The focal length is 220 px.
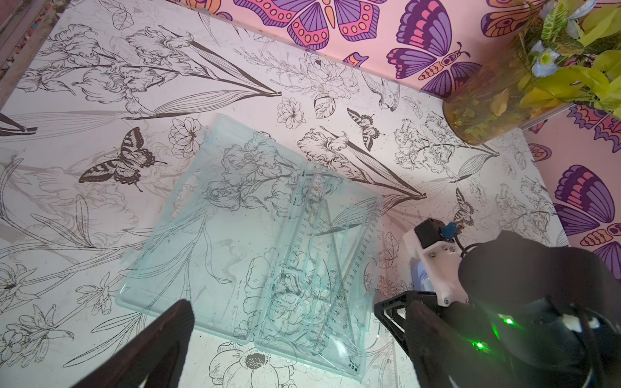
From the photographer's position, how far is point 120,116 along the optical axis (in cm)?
30.1

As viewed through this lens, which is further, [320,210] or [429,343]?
[320,210]

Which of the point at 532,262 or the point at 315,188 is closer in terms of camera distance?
the point at 532,262

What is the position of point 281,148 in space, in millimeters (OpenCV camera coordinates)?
(-33, -65, 367)

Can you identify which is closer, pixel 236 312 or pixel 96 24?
pixel 236 312

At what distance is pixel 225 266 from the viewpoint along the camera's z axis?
279 mm

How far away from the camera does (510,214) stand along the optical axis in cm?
51.3

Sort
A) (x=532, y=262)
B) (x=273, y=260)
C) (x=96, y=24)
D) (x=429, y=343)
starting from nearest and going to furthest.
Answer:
(x=429, y=343), (x=532, y=262), (x=273, y=260), (x=96, y=24)

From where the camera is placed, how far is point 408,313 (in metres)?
0.092

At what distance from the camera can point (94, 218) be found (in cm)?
25.2

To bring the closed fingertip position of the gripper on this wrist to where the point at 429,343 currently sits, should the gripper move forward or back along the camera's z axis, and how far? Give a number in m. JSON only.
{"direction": "back", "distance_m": 0.017}

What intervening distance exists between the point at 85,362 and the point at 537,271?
1.264 ft

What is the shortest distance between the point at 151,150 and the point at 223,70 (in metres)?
0.184

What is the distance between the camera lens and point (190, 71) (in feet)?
1.188

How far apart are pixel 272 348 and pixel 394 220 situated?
273mm

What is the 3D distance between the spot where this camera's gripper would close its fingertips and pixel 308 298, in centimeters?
22.2

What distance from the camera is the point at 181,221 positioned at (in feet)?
0.919

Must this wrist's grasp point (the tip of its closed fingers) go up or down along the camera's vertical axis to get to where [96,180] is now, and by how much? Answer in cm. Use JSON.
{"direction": "up", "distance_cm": 6.2}

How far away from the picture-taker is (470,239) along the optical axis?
1.445 ft

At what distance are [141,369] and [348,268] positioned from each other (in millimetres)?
299

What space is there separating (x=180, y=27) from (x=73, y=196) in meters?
0.313

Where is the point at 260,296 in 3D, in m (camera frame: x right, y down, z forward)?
(-0.052, 0.128, 0.280)

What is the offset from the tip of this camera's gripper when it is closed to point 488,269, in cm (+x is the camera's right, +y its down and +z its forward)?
(14.3, 0.6, 6.9)

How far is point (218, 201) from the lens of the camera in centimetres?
30.4

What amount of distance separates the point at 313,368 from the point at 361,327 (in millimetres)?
83

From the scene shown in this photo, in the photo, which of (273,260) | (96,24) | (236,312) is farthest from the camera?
(96,24)

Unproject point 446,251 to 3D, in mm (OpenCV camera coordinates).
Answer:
(173, 69, 259)
